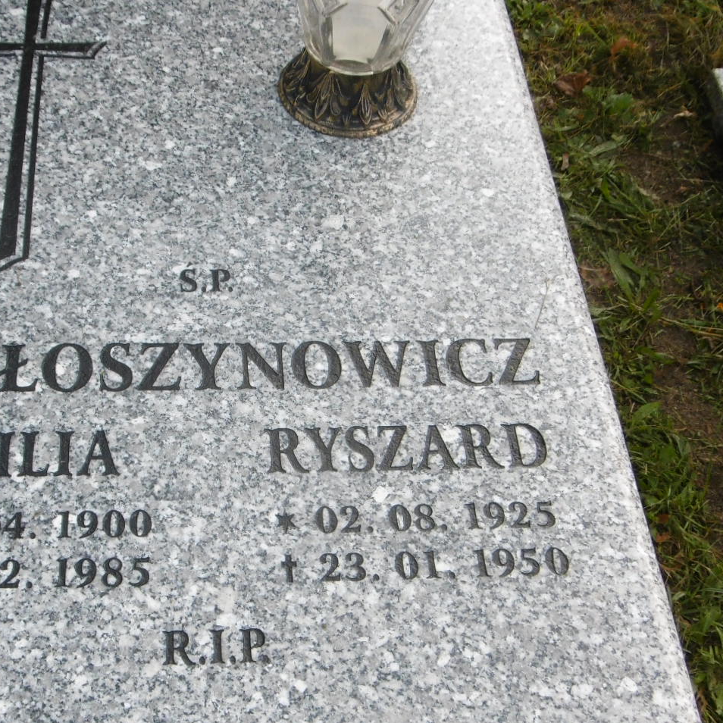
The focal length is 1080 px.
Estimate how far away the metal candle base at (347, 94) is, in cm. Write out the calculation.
Endpoints: (278, 88), (415, 104)
Physical size ≈ 16.2 cm
Size in pixels = sqrt((415 - 278)^2 + (104 - 88)^2) = 138 px
Distance = focal length * physical size / size in pixels = 1080 * 16.2 / 138 = 126.8 cm
